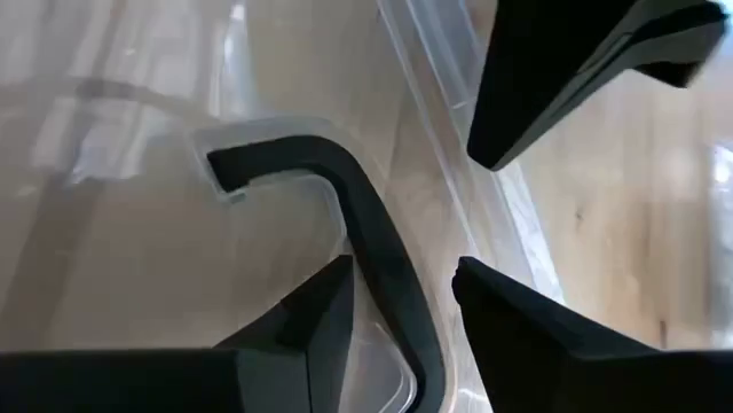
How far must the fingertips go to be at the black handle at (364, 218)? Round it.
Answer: 0.02 m
